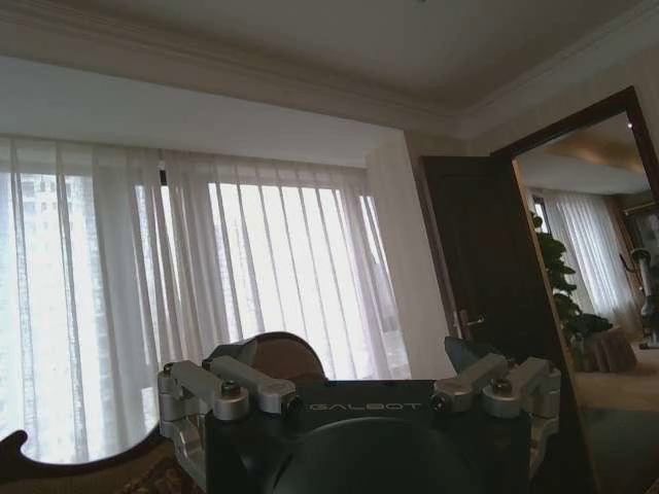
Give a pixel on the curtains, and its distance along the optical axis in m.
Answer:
(207, 298), 2.598 m

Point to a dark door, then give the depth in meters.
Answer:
(484, 279), 2.552 meters

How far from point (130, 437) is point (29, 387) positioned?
0.550 meters

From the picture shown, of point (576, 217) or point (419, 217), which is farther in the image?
point (576, 217)

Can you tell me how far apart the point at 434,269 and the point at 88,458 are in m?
2.152

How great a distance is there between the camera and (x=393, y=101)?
8.741ft

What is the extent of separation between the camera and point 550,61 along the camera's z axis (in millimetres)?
2537

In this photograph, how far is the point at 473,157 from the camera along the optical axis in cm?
274.0

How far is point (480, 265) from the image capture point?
2.562 metres

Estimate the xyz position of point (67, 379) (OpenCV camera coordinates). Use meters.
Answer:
(-1.343, 0.650, 2.043)

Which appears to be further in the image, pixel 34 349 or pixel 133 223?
pixel 133 223

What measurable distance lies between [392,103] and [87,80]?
1.748 m

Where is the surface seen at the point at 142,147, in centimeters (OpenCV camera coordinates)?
(-119.1, -65.4, 254.3)

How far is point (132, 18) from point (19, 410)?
1860 millimetres

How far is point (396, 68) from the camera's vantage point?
2383 mm

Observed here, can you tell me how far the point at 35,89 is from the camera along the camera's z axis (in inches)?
66.14

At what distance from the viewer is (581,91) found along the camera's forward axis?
2.474 meters

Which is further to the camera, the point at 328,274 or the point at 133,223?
the point at 328,274

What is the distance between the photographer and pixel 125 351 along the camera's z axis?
2231 mm
